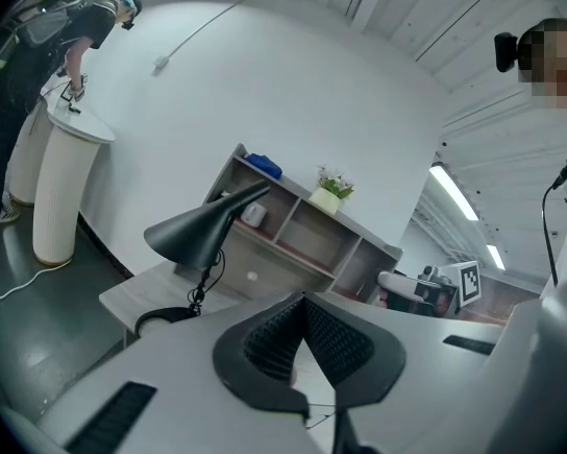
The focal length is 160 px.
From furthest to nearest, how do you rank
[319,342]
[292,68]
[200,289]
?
[292,68] > [200,289] > [319,342]

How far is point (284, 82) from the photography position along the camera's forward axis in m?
0.661

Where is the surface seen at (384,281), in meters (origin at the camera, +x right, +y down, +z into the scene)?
(0.152, 0.086, 0.208)

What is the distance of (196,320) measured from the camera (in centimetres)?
7.0

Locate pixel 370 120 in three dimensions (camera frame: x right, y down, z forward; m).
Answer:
(0.483, -0.600, 0.691)

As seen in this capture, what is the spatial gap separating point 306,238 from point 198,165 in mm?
651

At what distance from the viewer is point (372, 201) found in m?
0.751

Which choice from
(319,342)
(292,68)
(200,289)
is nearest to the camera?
(319,342)

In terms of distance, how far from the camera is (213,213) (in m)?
0.297

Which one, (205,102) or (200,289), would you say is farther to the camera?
(205,102)

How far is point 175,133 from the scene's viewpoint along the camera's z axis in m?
0.688

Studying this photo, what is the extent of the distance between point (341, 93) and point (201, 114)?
779 millimetres

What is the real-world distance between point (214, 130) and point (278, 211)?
0.531 metres

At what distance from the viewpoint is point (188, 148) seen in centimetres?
70.2

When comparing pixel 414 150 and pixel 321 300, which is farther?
pixel 414 150

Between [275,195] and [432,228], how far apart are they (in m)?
3.581

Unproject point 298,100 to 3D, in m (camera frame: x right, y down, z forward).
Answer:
(0.066, -0.661, 0.676)

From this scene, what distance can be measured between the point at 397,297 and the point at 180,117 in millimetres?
1136

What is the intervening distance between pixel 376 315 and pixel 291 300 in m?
0.053

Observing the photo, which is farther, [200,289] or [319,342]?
[200,289]

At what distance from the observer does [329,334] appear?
0.077m

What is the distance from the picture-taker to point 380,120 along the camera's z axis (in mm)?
690

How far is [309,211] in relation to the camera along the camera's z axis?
0.728 m
